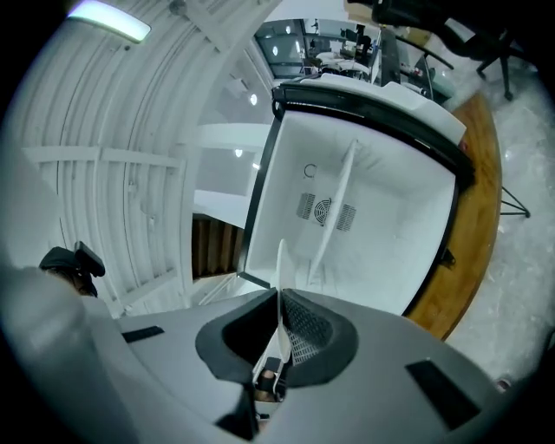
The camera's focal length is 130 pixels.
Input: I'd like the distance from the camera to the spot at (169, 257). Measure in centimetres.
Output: About 205.2 cm
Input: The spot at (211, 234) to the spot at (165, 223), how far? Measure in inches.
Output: About 37.6 in
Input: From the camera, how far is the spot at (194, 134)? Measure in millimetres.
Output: About 1481 mm
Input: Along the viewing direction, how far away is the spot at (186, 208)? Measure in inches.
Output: About 74.7 in
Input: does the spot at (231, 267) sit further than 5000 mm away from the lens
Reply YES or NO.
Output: NO
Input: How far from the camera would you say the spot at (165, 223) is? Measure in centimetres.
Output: About 187.9 cm
